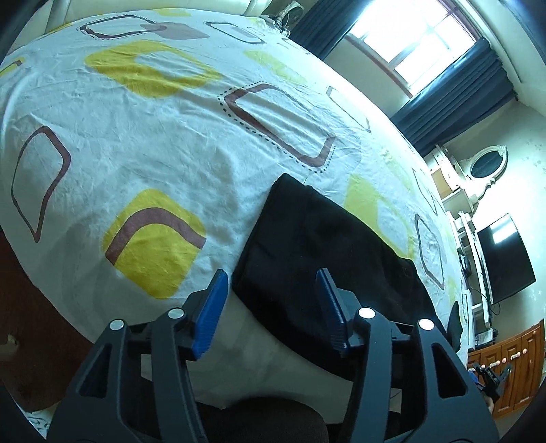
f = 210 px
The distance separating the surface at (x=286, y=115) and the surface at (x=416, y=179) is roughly 792 mm.
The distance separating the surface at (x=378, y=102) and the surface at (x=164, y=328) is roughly 3337 mm.
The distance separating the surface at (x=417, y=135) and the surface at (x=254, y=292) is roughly 3368 mm.
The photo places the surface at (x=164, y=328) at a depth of 63 mm.
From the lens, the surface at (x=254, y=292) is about 160 mm away.
